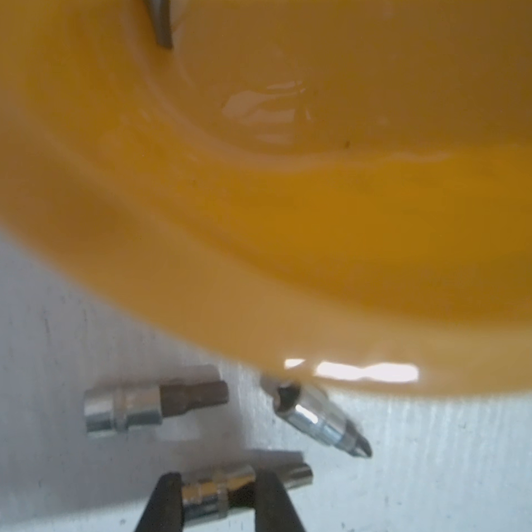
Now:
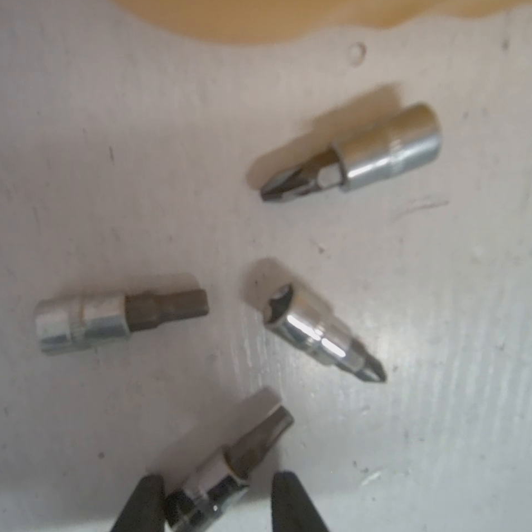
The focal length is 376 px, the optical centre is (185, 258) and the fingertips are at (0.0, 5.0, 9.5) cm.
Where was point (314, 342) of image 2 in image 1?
[316, 428]
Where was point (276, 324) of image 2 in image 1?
[285, 412]
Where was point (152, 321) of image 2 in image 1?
[181, 409]
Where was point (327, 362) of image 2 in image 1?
[326, 443]
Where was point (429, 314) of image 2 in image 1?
[406, 399]
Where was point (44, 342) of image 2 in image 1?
[90, 425]
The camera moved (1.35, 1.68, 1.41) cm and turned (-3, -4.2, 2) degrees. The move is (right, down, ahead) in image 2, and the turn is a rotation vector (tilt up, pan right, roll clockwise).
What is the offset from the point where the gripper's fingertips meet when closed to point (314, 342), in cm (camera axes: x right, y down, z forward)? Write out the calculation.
Same point in image 1: (316, 428)
Lens distortion: small, but non-square pixels can throw off triangulation
Estimated depth ≈ 8.0 cm
Right of the camera ≈ 2.7 cm
Down from the camera ≈ 1.6 cm
Offset = (right, down, depth) − fingertips = (2.7, 1.6, 8.0) − (0.0, 5.0, 9.5) = (2.7, -3.4, -1.5) cm
Between the fingers? no
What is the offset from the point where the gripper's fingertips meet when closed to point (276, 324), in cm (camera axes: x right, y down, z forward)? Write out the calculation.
Same point in image 1: (285, 412)
Lens distortion: small, but non-square pixels can throw off triangulation
Estimated depth ≈ 7.9 cm
Right of the camera = (x − centre x) × depth / focal length = (276 − 185) × 7.9 / 376 = 1.9 cm
Down from the camera = (y − centre y) × depth / focal length = (324 − 258) × 7.9 / 376 = 1.4 cm
Offset = (right, down, depth) − fingertips = (1.9, 1.4, 7.9) − (0.0, 5.0, 9.5) = (1.9, -3.6, -1.6) cm
Between the fingers? no
